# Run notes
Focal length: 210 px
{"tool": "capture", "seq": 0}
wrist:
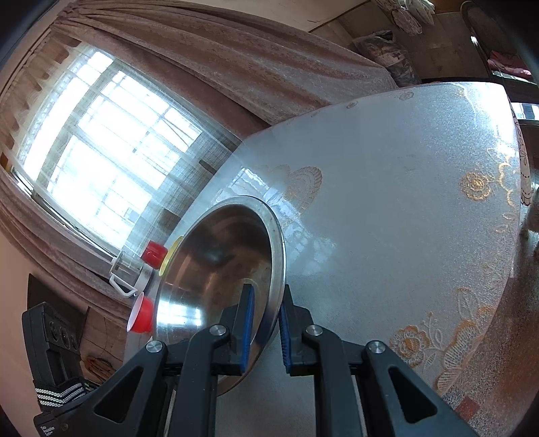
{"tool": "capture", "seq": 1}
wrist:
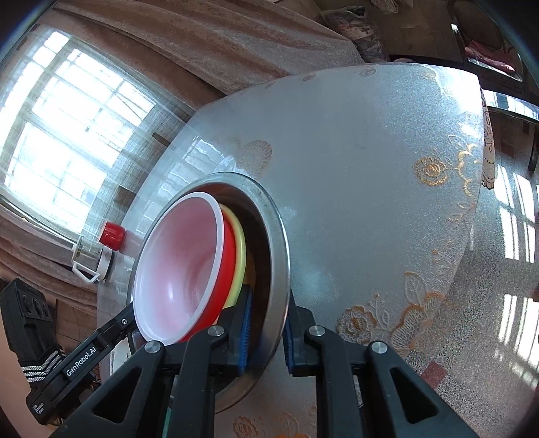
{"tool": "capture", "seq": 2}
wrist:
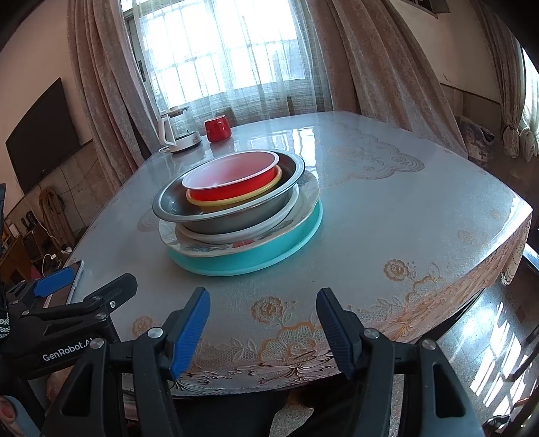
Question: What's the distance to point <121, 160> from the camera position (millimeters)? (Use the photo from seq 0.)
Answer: 932 millimetres

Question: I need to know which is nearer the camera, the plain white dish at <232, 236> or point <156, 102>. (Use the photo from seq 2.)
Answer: The plain white dish at <232, 236>

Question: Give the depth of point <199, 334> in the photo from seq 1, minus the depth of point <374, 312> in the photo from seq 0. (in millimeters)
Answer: -35 millimetres

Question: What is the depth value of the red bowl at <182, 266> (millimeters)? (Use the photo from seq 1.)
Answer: 174 millimetres

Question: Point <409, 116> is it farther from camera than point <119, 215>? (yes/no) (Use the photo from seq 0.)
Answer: No

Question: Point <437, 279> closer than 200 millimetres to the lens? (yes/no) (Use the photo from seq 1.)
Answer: Yes

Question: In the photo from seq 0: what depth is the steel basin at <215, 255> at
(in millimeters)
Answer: 208 millimetres

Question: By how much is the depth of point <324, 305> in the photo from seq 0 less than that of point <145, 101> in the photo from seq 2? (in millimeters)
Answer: 794 millimetres

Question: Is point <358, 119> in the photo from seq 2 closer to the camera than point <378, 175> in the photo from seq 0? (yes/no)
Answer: No

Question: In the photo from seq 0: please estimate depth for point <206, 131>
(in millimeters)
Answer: 1047 millimetres

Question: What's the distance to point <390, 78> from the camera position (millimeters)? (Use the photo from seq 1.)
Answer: 171 millimetres

